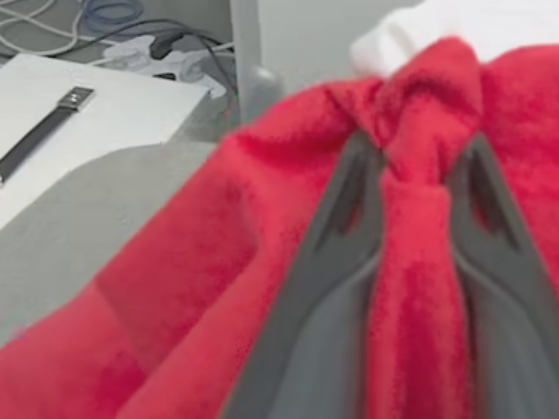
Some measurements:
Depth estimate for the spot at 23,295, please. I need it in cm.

38.3 cm

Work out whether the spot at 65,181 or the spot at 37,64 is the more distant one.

the spot at 37,64

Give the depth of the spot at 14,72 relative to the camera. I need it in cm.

87.2 cm

